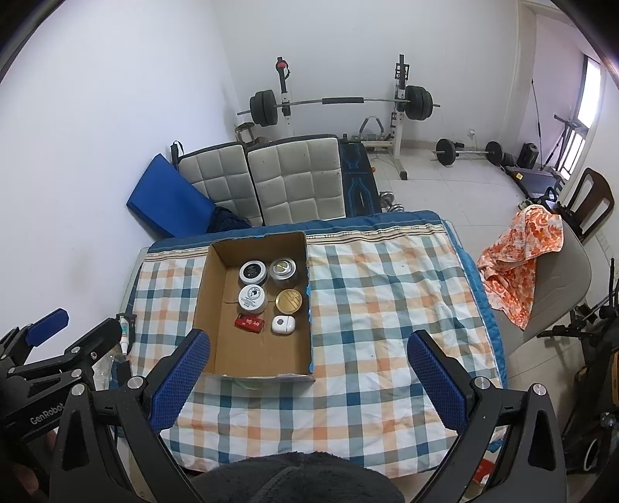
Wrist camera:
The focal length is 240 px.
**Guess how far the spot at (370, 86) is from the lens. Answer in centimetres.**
167.2

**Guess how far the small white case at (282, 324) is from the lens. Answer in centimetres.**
54.4

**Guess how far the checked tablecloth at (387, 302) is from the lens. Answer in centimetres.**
57.0

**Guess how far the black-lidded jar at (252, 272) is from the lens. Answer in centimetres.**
62.8

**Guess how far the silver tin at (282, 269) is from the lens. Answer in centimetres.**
58.7

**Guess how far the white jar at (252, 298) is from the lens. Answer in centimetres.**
57.4

